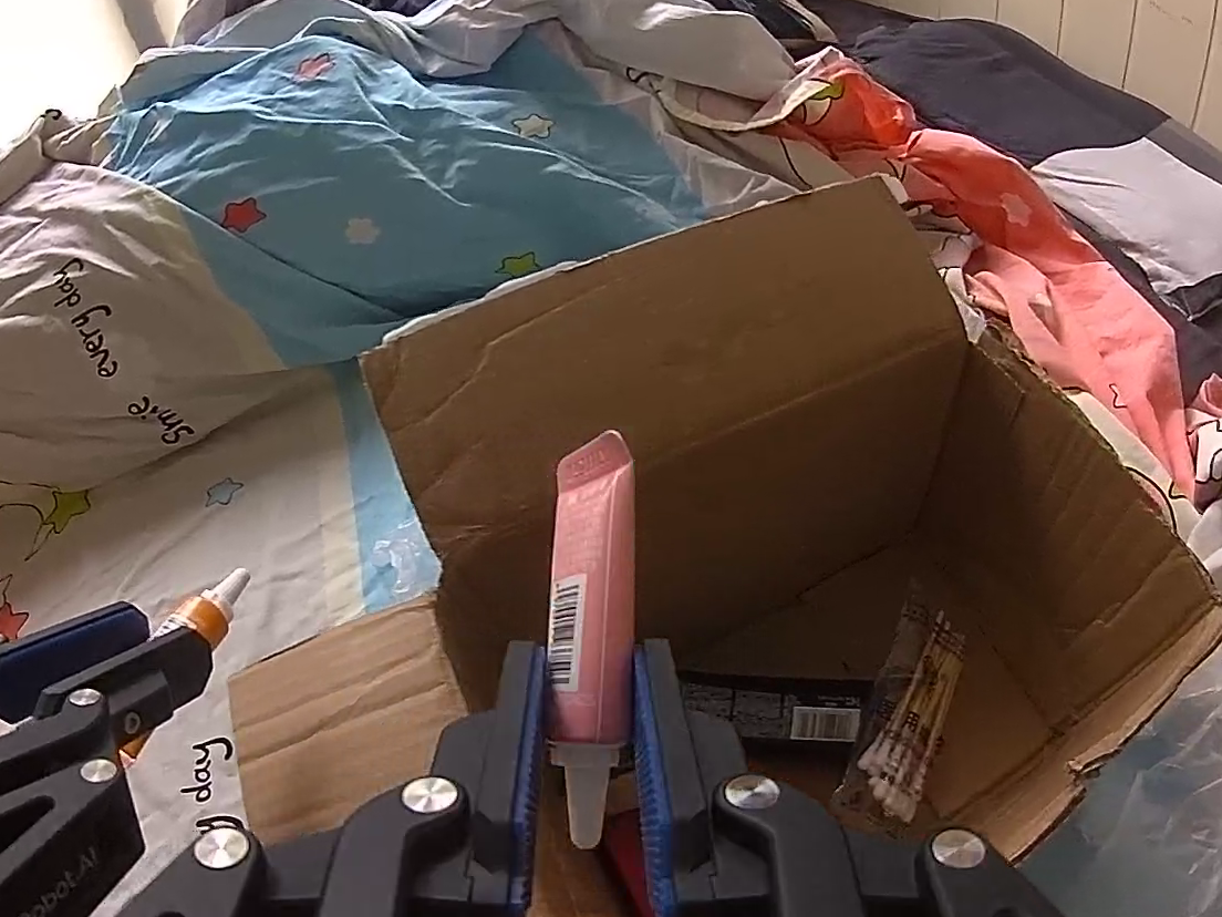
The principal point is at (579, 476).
Query: Assuming the axes x right, y down, z forward, what is the location of the pink tube in cm relative to the camera?
Result: (0.1, 0.9, 12.2)
